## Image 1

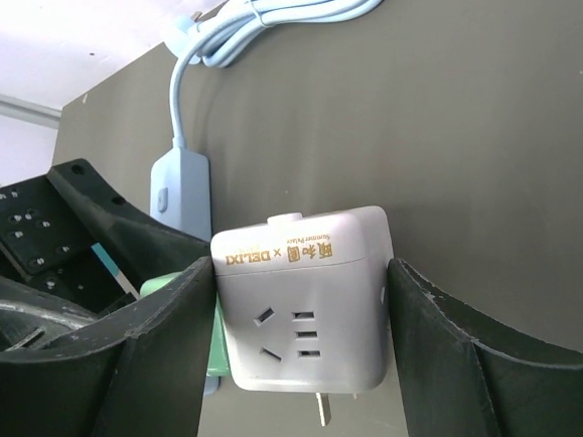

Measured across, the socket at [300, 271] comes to 56 millimetres.
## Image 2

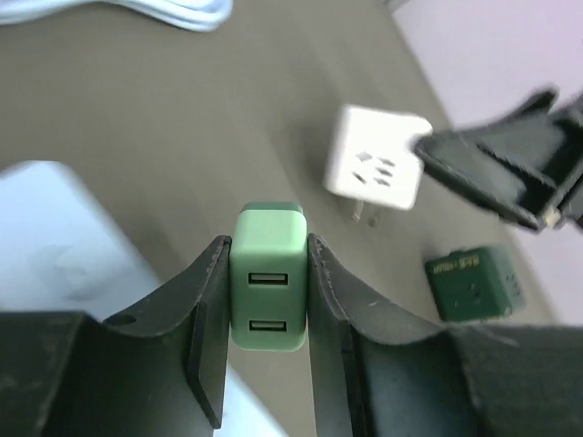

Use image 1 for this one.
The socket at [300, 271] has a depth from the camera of 126 millimetres.
